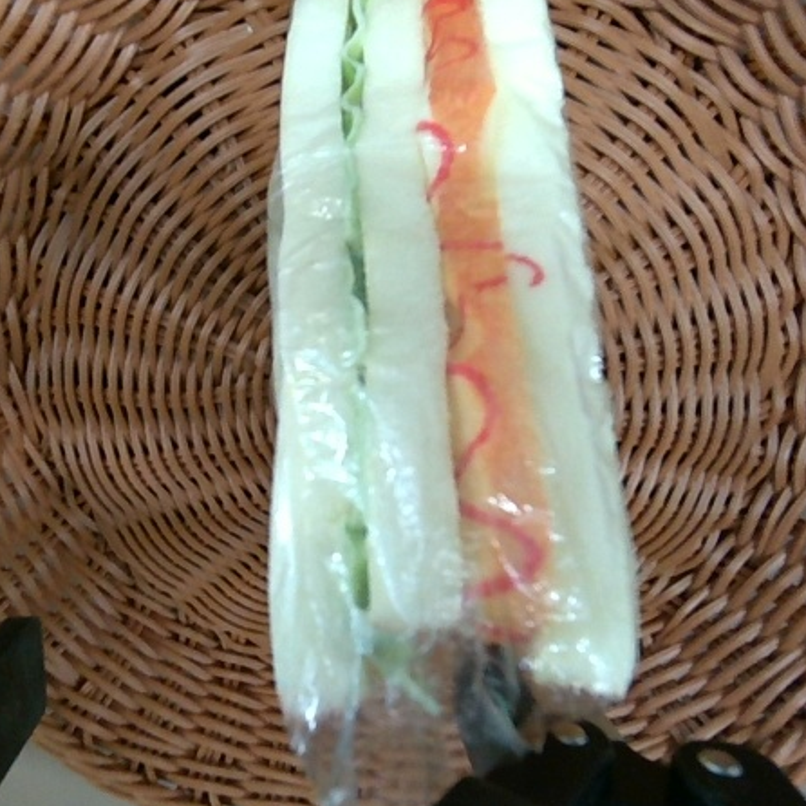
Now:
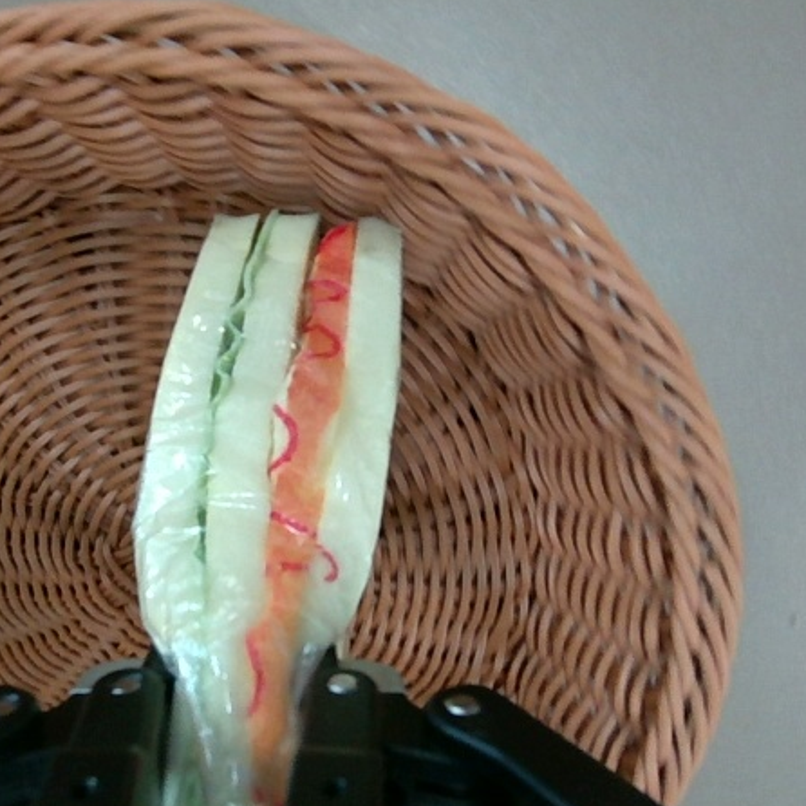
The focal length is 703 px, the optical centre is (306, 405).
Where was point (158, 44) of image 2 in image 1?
out of view
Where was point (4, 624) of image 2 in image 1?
[231, 539]
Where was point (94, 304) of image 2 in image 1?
[212, 157]
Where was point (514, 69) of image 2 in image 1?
out of view
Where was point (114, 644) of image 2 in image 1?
hidden
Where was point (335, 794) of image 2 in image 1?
on the gripper
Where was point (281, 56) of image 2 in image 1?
out of view
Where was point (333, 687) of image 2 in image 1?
on the gripper
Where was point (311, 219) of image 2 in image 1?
out of view
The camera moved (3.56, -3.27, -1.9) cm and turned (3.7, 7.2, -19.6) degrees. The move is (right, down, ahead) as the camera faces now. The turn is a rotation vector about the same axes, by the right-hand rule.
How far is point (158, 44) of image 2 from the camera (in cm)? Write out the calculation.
Match in image 1: out of view, so can't triangulate
Depth ≈ 14.3 cm
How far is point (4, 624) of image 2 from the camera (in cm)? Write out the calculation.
Match in image 1: (231, 539)
Lens distortion: small
Without the rotation = (231, 539) rotated by (-3.7, -7.2, 19.6) degrees = (89, 540)
Shift in x = 89 - 4 = 85 px
Pixels from centre = 89 - 306 = -217 px
Depth = (focal length * move right - pixels from centre * move ahead) / shift = (703 * 3.56 - (-217) * (-1.9)) / 85 = (2502.68 - 412.3) / 85 = 2090.38 / 85 = 24.6 cm
